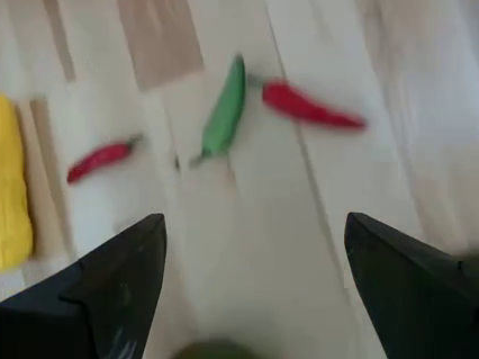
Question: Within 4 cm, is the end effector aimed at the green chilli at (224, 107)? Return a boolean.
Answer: true

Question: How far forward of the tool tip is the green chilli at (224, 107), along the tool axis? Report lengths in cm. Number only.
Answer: 10.4

